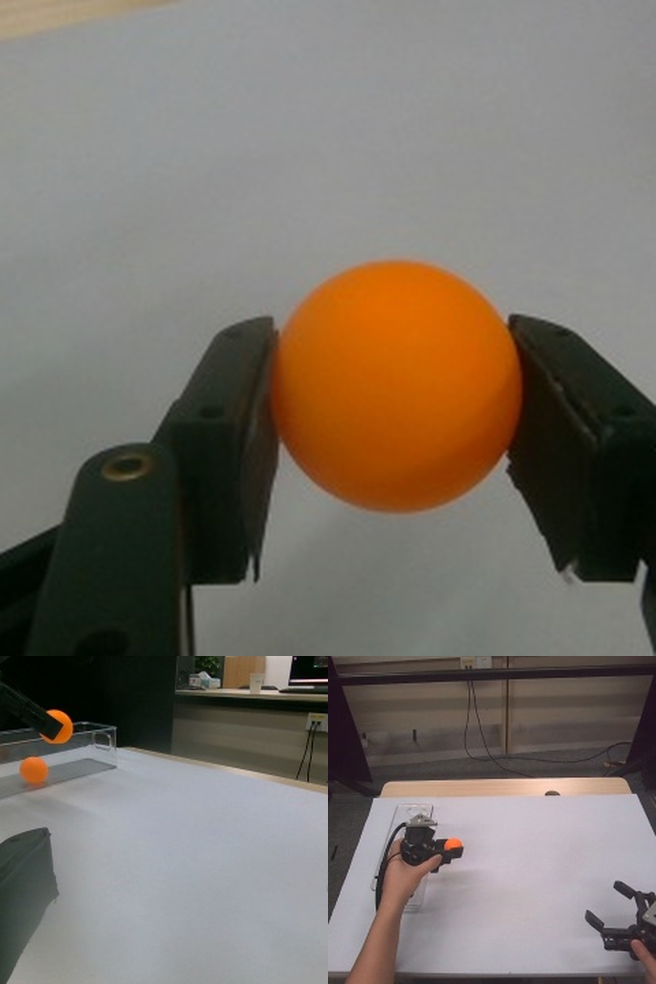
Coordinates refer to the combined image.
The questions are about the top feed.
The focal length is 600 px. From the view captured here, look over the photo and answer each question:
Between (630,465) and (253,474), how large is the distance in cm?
4.6

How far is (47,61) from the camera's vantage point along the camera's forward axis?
26.9 cm

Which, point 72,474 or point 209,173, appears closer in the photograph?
point 72,474

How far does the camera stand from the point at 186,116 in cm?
26.7

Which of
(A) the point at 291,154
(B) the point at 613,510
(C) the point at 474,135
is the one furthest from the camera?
(C) the point at 474,135

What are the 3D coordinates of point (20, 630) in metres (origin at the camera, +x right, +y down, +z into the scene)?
(-0.032, 0.031, 0.062)

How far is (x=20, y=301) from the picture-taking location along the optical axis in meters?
0.20

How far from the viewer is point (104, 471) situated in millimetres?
68

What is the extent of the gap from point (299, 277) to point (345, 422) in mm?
162

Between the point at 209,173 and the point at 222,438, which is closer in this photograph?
the point at 222,438

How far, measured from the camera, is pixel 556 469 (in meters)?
0.08

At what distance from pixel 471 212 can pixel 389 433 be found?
0.706ft

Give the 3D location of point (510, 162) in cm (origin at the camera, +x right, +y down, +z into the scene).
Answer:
(9.0, -8.2, 29.2)

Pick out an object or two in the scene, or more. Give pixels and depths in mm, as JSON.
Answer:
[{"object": "orange ball", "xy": [397, 383], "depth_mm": 70}]

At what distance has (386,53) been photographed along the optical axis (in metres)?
0.32

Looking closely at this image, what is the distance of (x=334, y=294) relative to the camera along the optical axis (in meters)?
0.08

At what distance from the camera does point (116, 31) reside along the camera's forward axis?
28.9cm

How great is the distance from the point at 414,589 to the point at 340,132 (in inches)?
7.89
